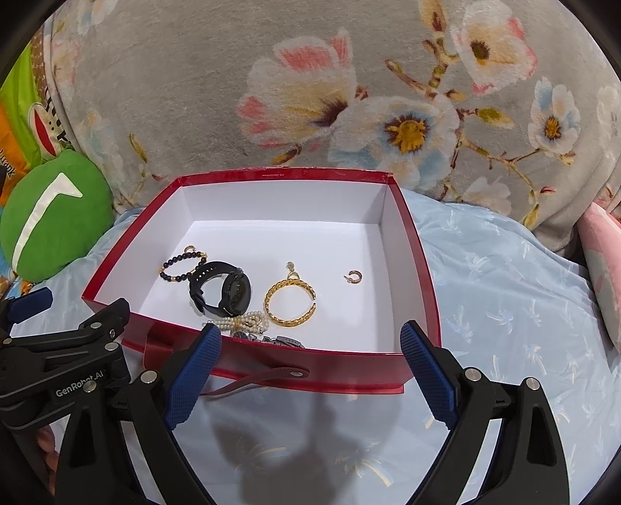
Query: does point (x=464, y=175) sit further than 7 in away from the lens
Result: Yes
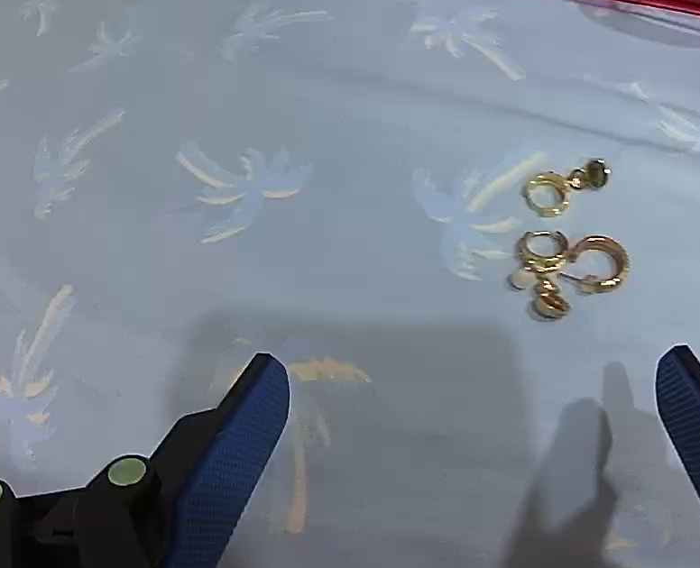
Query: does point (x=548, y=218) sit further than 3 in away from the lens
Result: Yes
